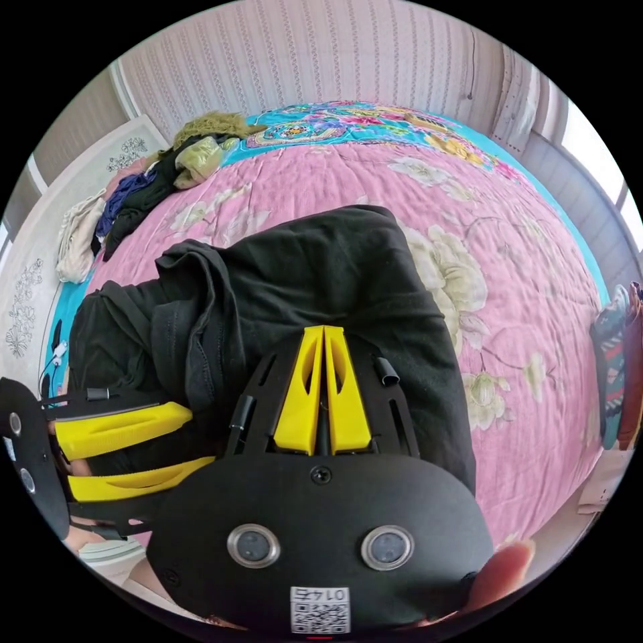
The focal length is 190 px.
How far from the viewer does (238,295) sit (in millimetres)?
195

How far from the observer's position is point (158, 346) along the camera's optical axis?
0.140 m

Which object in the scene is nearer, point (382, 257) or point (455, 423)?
point (455, 423)

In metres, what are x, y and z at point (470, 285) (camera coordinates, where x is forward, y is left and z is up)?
(0.198, -0.194, 0.055)

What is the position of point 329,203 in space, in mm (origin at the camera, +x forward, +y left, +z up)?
(264, -10, 198)

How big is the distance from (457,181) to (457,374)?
1.409ft

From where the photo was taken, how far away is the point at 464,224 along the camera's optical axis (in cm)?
23.1

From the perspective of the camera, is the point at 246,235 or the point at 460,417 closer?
the point at 460,417

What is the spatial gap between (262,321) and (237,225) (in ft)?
0.680

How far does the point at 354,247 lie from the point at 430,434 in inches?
7.62

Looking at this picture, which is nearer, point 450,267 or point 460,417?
point 460,417

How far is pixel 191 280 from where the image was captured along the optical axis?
0.584 ft

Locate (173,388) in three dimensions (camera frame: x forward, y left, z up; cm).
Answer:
(14.3, 14.6, -6.0)

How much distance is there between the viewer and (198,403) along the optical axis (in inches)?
5.36

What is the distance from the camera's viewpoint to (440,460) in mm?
110

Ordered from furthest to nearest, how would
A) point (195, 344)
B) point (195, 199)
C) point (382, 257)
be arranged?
point (195, 199), point (382, 257), point (195, 344)

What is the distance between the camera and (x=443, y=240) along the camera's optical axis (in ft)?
0.740

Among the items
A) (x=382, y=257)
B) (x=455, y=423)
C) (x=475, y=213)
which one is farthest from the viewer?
(x=475, y=213)

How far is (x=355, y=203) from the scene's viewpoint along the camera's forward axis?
25.9cm

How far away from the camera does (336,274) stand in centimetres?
19.0

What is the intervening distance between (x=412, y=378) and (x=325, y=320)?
9.4 centimetres

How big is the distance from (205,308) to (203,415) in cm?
10.0

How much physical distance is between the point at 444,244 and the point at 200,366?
1.096 ft
